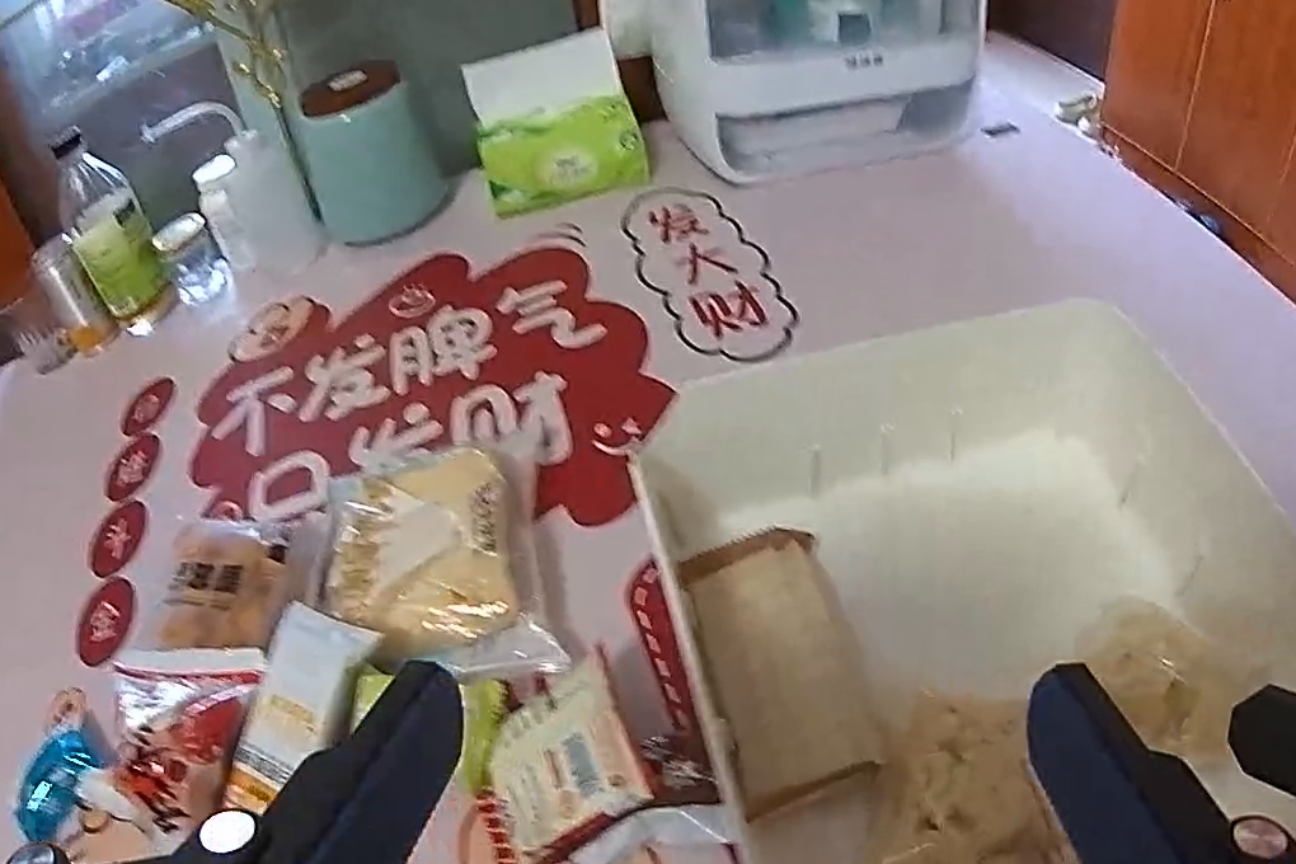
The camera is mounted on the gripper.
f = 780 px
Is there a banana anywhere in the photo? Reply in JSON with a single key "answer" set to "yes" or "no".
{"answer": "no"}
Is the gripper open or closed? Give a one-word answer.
Open
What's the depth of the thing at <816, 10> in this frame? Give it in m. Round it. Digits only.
0.51
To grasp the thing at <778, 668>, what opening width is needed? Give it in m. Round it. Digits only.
0.06
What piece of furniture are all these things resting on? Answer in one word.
Table
